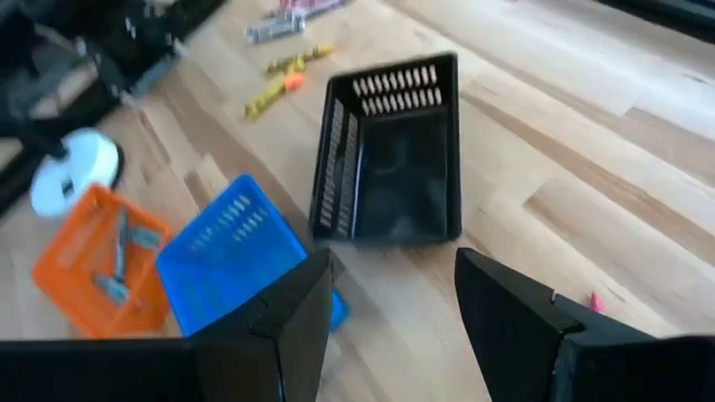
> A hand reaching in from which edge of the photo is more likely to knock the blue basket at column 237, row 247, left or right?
left
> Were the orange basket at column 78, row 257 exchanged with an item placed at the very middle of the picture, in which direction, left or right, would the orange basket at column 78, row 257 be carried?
right
